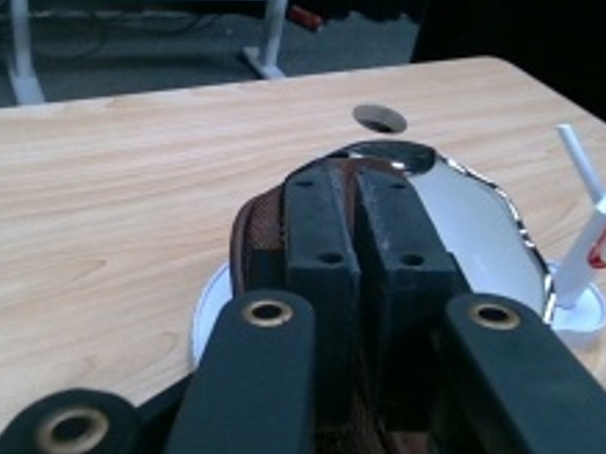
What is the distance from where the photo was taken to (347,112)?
0.53m

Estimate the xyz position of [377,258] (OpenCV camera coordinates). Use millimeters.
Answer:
(10, 4, 85)

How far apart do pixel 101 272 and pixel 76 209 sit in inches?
2.26

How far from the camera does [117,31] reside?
1995mm

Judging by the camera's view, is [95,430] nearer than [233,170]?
Yes

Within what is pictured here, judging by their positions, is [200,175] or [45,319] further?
[200,175]

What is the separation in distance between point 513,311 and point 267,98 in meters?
0.47

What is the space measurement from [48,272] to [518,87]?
52.7 cm

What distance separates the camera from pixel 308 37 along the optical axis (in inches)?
90.66

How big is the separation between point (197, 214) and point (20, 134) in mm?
143

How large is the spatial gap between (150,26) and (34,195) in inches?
74.36

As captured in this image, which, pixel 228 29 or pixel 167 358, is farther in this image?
pixel 228 29

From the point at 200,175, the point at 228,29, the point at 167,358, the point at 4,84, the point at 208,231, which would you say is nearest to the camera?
the point at 167,358

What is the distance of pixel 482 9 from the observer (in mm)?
1312

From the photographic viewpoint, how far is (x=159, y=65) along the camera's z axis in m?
1.88

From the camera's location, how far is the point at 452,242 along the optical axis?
304mm

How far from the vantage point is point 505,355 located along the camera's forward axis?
66mm

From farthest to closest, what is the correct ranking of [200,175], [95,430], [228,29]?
[228,29] > [200,175] > [95,430]

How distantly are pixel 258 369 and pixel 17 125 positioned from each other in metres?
0.41

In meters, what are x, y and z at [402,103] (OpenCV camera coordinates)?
(0.094, -0.117, 0.566)

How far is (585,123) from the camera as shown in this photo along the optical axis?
24.18 inches

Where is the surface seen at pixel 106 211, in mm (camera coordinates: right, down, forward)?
(-122, -10, 370)

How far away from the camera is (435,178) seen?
0.29 metres
